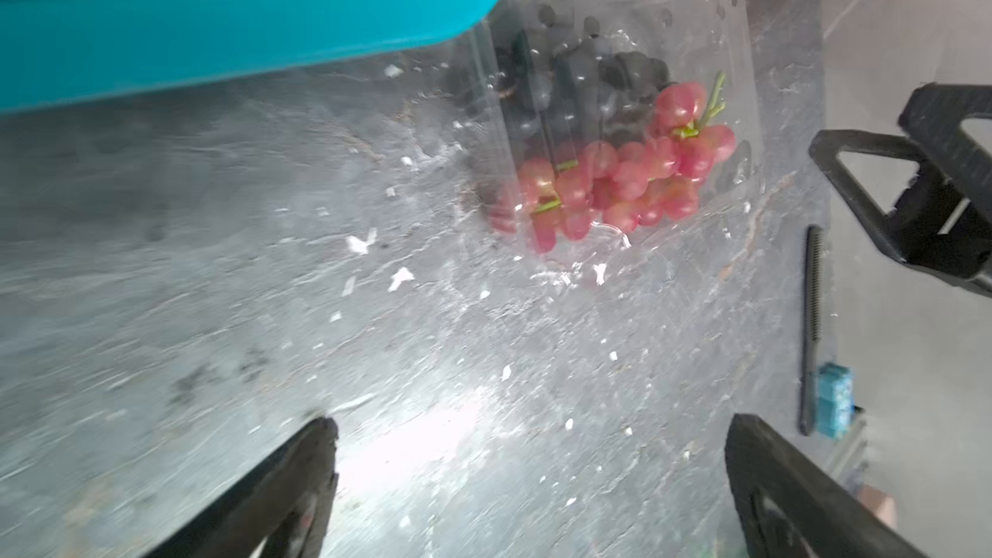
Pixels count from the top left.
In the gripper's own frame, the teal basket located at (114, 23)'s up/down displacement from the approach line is 9 cm up.
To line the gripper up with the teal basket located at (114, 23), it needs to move 6 cm to the left.
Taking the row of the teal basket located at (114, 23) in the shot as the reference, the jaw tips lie below it.
